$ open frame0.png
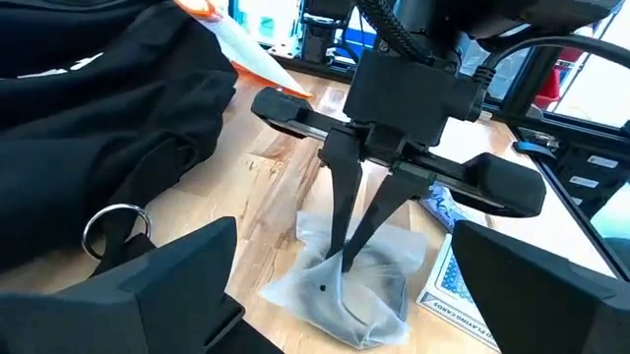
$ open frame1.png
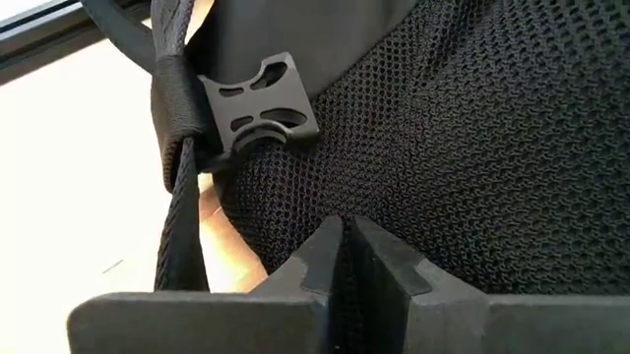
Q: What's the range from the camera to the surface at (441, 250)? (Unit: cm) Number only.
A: 10.1
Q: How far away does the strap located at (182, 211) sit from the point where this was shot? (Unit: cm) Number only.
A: 8.7
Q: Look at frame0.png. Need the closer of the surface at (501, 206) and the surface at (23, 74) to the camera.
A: surface at (501, 206)
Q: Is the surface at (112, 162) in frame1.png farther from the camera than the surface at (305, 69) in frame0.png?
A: No.
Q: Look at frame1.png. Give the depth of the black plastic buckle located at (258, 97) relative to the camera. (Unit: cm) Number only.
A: 11.1
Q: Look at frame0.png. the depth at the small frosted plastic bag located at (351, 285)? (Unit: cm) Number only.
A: 22.2
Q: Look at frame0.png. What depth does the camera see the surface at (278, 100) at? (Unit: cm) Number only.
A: 21.7
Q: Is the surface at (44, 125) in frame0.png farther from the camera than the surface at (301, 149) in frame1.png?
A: Yes.
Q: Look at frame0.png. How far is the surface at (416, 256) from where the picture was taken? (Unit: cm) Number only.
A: 25.5
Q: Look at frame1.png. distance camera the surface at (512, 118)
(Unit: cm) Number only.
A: 10.2
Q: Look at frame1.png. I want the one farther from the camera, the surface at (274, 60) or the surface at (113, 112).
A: surface at (113, 112)
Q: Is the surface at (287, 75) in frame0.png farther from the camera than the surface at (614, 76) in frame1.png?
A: Yes.
